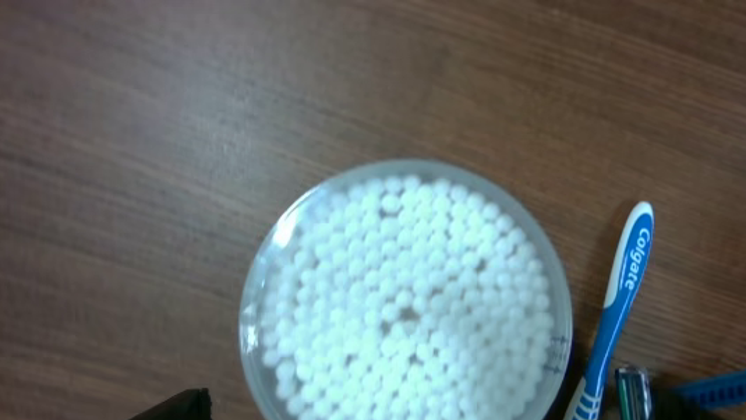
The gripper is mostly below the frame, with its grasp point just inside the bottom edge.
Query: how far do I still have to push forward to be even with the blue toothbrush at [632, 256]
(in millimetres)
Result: 96
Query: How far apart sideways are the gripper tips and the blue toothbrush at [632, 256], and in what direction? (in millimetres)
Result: right 82
